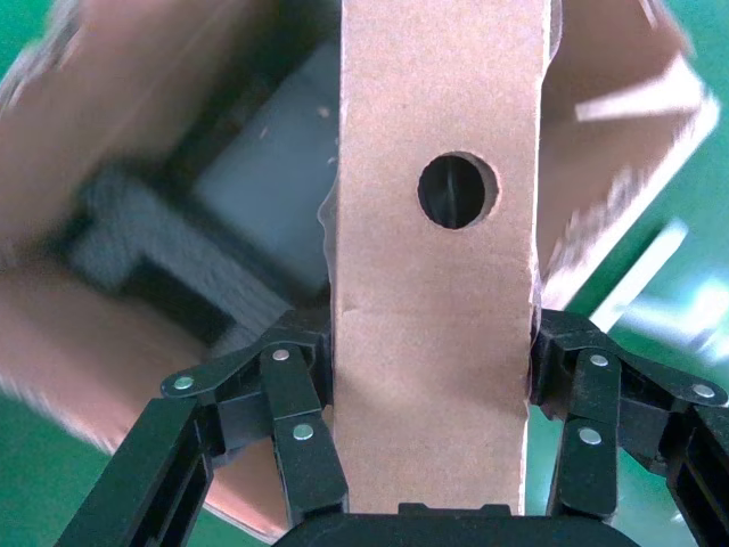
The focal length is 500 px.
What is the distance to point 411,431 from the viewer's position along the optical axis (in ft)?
0.422

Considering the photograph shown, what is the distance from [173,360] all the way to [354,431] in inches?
12.93

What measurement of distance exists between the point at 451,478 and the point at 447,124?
0.091m

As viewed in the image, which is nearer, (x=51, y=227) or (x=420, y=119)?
(x=420, y=119)

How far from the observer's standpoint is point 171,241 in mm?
413

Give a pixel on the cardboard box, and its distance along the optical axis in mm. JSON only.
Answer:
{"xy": [439, 284], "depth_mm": 124}

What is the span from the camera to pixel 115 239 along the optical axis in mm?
408

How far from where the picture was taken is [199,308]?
43.7 centimetres

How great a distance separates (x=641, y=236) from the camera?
55.7 centimetres

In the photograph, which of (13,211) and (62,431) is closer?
(13,211)

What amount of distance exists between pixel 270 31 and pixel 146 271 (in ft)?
0.842

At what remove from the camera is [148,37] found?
1.083 feet

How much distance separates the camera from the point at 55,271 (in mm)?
405

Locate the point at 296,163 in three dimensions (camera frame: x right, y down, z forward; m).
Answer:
(-0.068, -0.111, 0.511)

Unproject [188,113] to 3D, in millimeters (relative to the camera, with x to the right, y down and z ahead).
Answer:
(-164, -150, 480)

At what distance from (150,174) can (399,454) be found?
1.402ft

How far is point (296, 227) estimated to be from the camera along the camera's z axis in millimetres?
522

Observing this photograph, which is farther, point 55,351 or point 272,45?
point 272,45
